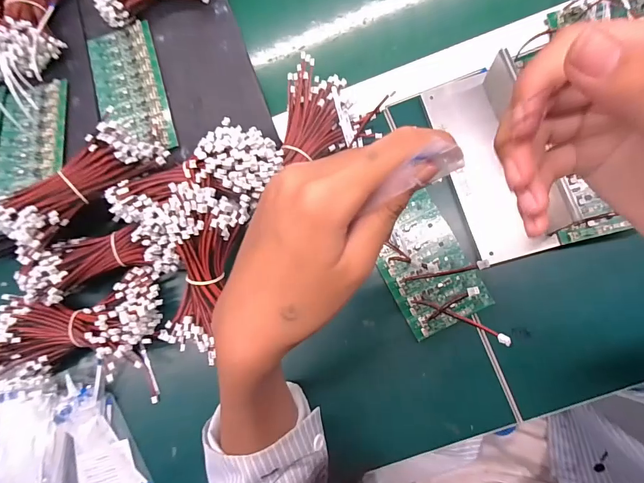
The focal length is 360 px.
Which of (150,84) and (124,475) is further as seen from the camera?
(150,84)

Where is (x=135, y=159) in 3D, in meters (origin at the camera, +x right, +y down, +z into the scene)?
(-0.192, -0.084, 0.370)

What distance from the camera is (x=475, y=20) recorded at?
45.2 cm

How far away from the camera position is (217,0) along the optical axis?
18.37 inches

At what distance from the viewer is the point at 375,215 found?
5.90 inches

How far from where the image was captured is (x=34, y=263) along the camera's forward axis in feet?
1.165

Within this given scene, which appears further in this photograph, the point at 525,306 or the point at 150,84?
the point at 150,84

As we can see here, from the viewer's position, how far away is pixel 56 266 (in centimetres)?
35.0

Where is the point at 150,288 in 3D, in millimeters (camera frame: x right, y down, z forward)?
(-181, 49, 379)

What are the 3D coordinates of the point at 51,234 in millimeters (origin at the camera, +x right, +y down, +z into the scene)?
(-264, -7, 351)

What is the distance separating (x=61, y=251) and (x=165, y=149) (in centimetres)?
14.8

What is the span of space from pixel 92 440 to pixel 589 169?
477 millimetres

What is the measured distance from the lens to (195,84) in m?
0.443

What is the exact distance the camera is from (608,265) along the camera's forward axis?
316mm

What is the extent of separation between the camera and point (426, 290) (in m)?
0.363

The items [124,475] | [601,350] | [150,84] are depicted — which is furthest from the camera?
[150,84]

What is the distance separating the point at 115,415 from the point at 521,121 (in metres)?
0.444

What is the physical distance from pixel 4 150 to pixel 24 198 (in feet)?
0.490

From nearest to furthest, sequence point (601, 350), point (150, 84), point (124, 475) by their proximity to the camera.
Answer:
point (601, 350)
point (124, 475)
point (150, 84)

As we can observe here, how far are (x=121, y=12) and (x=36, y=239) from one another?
11.94 inches

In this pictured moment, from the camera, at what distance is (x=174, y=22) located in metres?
0.469

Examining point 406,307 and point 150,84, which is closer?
point 406,307

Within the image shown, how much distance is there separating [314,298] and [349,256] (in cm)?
2.4
